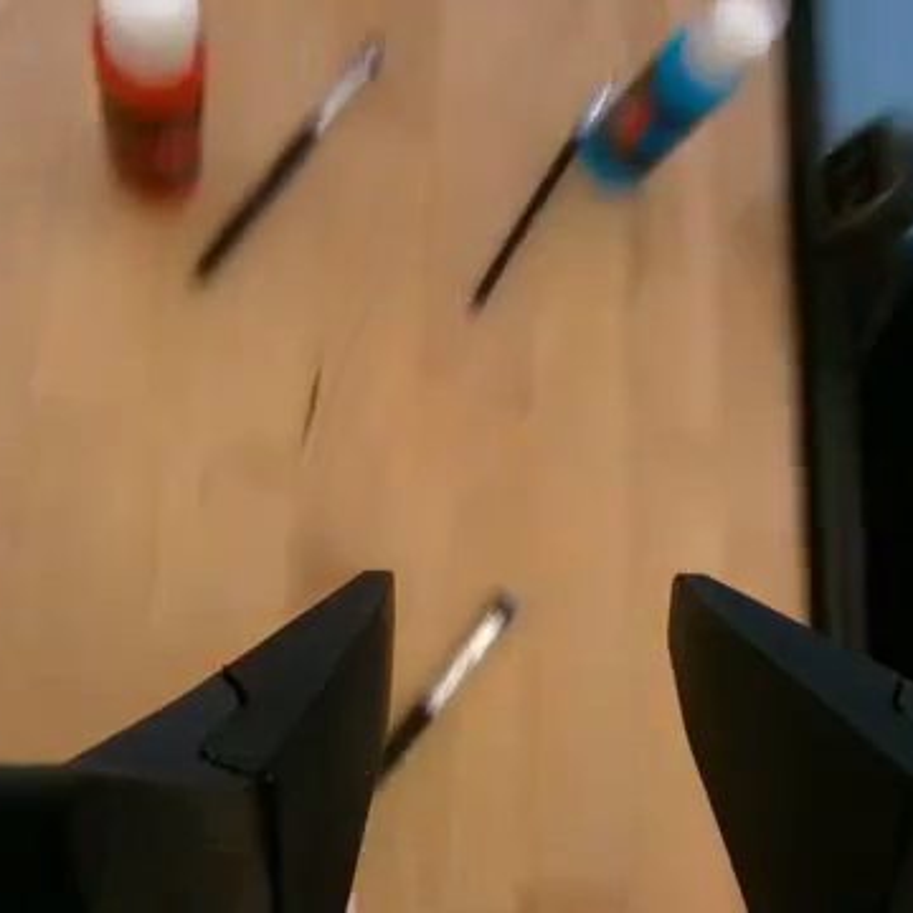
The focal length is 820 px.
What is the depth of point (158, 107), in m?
0.25
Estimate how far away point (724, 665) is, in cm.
8.8
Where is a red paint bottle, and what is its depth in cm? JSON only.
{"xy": [150, 39], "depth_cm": 22.4}
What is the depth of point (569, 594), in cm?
34.0
